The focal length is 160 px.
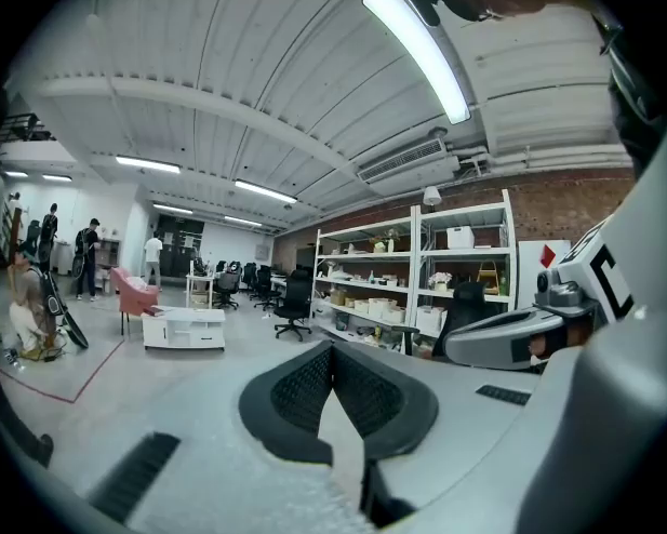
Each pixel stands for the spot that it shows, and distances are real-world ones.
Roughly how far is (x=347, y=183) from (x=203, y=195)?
13.072ft

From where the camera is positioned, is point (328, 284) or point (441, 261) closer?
point (441, 261)

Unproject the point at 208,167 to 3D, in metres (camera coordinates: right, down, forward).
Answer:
(-2.413, -1.918, 2.358)

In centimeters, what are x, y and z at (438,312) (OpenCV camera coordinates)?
(109.4, 48.6, 151.8)

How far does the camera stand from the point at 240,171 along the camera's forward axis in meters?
2.62

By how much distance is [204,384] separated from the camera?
106.8 centimetres

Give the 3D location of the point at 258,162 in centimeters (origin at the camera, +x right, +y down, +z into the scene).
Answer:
(-130.2, -182.5, 240.1)

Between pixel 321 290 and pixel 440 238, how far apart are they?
2.53 metres

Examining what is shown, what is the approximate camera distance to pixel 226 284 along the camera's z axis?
3590mm

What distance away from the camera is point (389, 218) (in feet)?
9.13

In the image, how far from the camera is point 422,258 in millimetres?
1765

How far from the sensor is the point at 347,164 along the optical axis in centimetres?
209.4

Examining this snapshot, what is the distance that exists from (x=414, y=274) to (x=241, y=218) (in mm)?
5066

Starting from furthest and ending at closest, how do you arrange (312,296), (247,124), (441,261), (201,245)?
(201,245) → (312,296) → (441,261) → (247,124)

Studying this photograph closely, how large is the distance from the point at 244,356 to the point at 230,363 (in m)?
0.24

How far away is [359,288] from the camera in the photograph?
10.192 ft

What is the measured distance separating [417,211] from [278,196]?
244.5cm

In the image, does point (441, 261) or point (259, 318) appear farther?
point (259, 318)

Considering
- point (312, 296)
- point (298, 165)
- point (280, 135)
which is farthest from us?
point (312, 296)

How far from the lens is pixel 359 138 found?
181.6 cm

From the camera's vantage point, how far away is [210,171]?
2.51 metres

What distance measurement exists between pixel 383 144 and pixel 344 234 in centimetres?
154.4

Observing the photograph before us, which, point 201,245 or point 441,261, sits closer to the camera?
point 441,261
